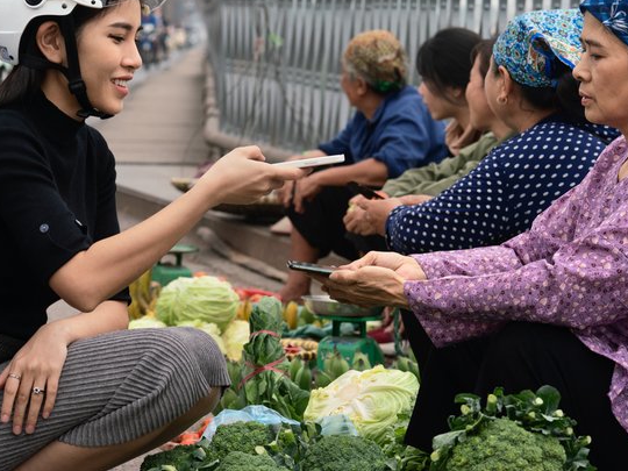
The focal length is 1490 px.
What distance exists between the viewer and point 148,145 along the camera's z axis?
49.8ft

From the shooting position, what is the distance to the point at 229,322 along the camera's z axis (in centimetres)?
620

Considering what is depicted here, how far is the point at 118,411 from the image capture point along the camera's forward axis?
3.34 meters

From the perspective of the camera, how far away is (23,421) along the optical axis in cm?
333

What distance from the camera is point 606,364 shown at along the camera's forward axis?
127 inches

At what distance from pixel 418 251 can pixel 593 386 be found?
4.64ft

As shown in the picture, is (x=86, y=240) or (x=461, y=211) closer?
(x=86, y=240)

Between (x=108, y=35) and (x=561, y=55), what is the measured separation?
51.2 inches

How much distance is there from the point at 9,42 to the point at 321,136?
257 inches

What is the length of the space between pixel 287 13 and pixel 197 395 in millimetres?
7808

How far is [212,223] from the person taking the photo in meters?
9.94

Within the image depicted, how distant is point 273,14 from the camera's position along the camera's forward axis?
11400 mm

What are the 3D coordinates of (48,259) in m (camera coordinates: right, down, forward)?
(-0.59, 0.05, 3.28)

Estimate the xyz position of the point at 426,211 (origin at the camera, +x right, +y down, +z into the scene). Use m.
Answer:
(0.33, -0.07, 4.45)

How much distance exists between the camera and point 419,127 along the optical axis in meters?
6.75

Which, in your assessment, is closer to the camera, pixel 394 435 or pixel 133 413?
pixel 133 413

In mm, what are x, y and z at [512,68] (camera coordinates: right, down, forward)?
(556, -470, 4218)

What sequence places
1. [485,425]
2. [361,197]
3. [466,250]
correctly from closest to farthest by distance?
[485,425]
[466,250]
[361,197]

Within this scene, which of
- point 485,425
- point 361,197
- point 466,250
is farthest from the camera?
point 361,197

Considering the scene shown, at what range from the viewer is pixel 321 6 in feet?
33.5

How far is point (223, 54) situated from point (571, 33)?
9.52 meters

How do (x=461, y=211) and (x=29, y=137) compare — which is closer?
(x=29, y=137)

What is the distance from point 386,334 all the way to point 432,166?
2.75ft
